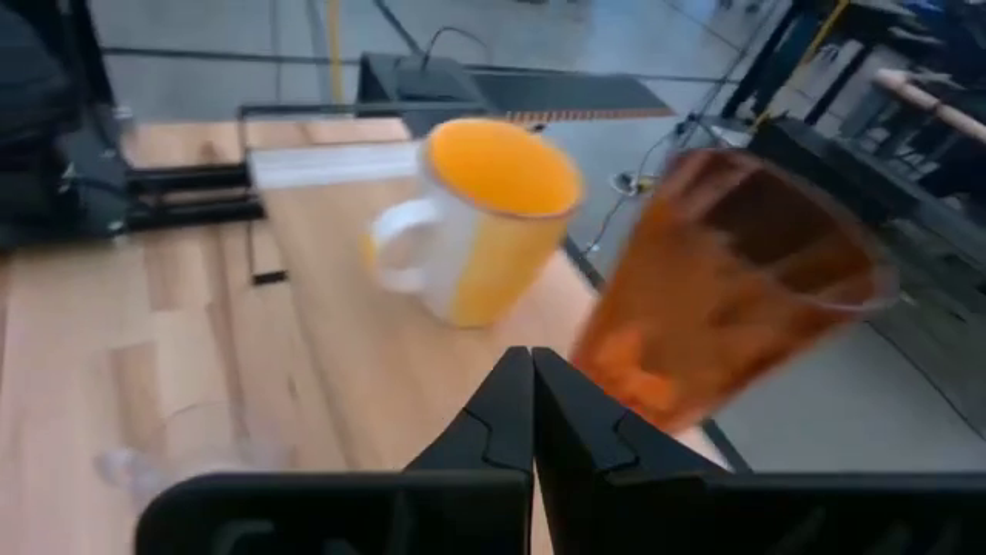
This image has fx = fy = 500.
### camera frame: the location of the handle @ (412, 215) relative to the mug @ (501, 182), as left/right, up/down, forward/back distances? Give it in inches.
left: 1.7 / down: 0.9 / back: 1.4

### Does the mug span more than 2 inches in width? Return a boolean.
true

